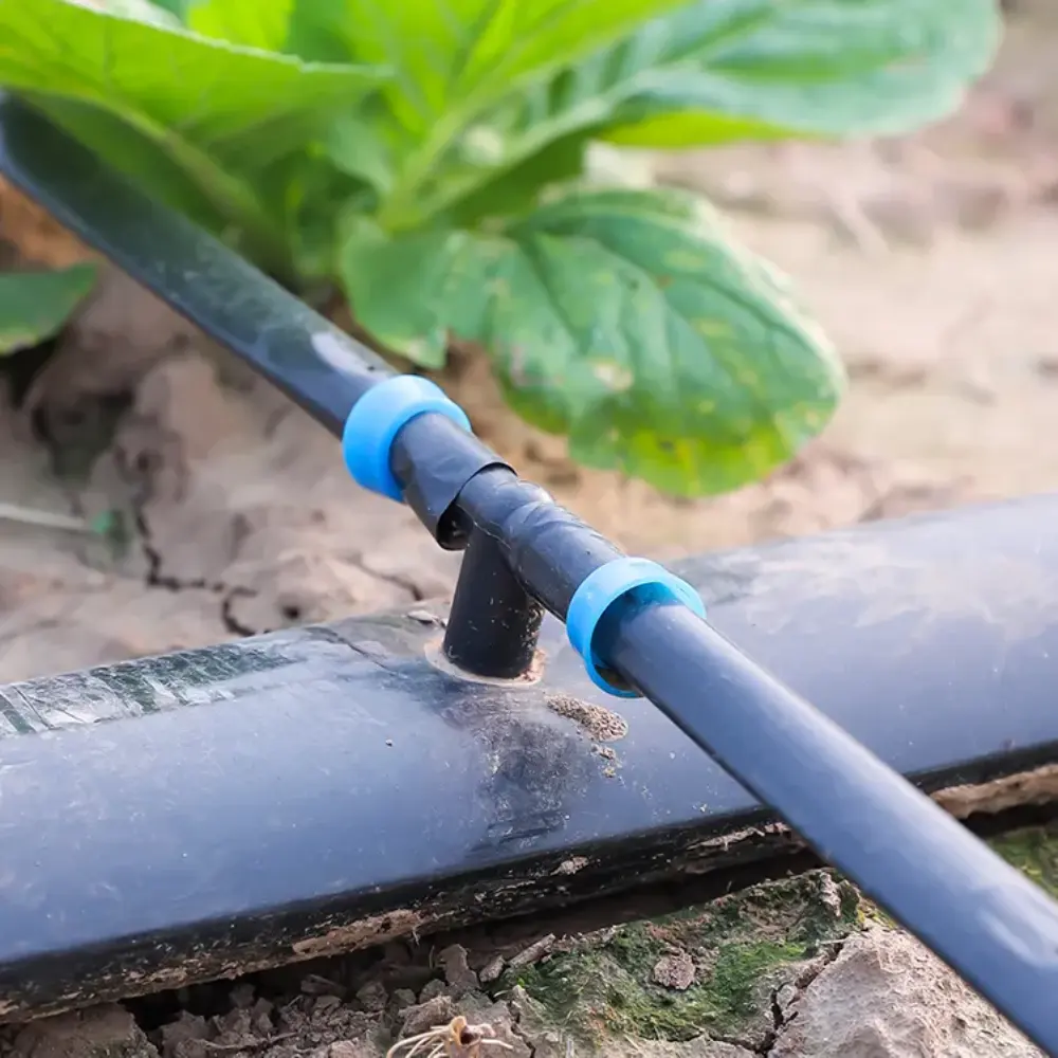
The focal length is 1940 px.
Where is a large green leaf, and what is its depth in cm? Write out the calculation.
Location: (614, 330)
Edge pixels: (347, 245), (834, 402)
Apparent size = √((834 - 347)² + (402 - 245)²) = 512 px
Physical size ≈ 12.2 cm
Depth = focal length × physical size / apparent size = 1940 × 12.2 / 512 = 46.2 cm
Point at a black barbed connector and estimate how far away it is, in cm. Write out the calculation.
Location: (491, 616)
Edge pixels: (479, 529), (499, 678)
Apparent size = √((499 - 479)² + (678 - 529)²) = 150 px
Physical size ≈ 2.7 cm
Depth = focal length × physical size / apparent size = 1940 × 2.7 / 150 = 34.9 cm
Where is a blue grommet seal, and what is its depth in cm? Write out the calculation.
Location: (614, 593)
Edge pixels: (573, 645), (664, 568)
Apparent size = √((664 - 573)² + (645 - 568)²) = 119 px
Physical size ≈ 1.9 cm
Depth = focal length × physical size / apparent size = 1940 × 1.9 / 119 = 31.0 cm
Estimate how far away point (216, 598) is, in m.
0.434
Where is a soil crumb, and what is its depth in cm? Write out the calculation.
Location: (589, 717)
Edge pixels: (547, 697), (626, 733)
Apparent size = √((626 - 547)² + (733 - 697)²) = 87 px
Physical size ≈ 1.6 cm
Depth = focal length × physical size / apparent size = 1940 × 1.6 / 87 = 35.7 cm
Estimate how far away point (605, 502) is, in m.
0.493
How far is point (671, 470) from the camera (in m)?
0.466
